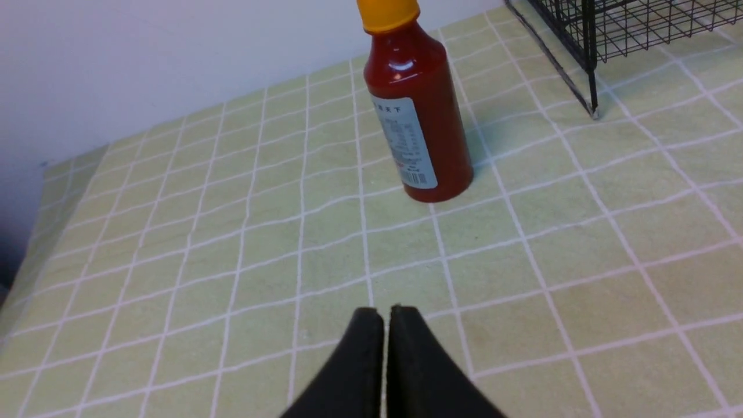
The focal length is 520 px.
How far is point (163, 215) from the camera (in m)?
0.45
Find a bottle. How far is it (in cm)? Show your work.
Pixel: (406, 70)
Edge pixels: (374, 106), (453, 88)
Size in pixels = sqrt((453 - 374)^2 + (106 - 88)^2) = 81 px
Actual size: about 4.8 cm
Depth = focal length * actual size / size in pixels = 520 * 4.8 / 81 = 30.8 cm
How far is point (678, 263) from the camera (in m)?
0.27
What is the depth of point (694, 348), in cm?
23.3
